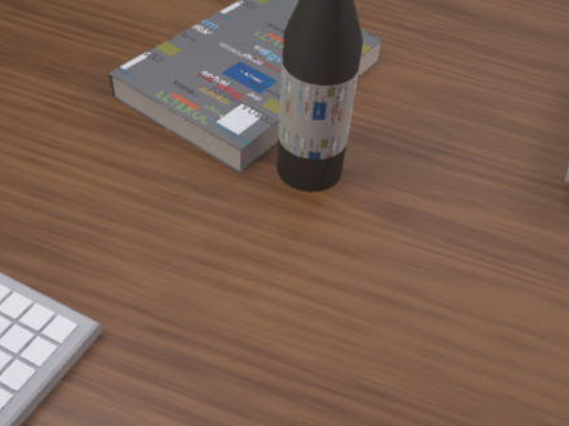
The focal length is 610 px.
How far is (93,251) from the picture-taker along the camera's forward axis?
19.23 inches

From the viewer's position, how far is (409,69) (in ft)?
2.217

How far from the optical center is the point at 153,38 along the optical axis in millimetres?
685

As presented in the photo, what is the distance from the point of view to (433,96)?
0.644 m

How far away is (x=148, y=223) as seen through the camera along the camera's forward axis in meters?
0.509

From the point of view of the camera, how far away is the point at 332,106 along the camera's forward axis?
0.471m

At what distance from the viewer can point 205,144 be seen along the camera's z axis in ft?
1.851
